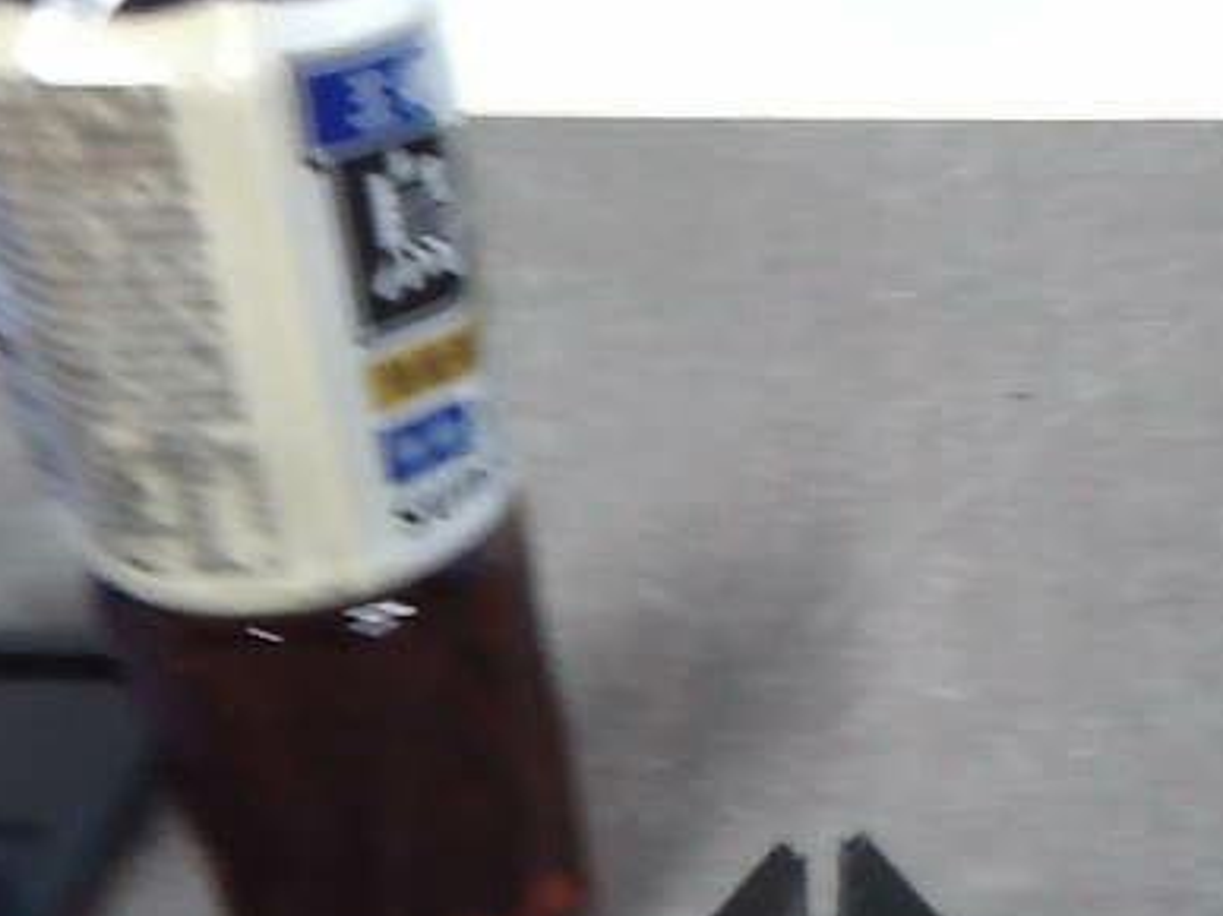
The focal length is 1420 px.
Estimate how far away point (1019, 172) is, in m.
0.619
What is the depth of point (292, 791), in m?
0.213
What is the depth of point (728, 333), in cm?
48.3
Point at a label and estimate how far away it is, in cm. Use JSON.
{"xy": [216, 270], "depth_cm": 16.8}
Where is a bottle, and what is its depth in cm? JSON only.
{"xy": [175, 77], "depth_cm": 15.7}
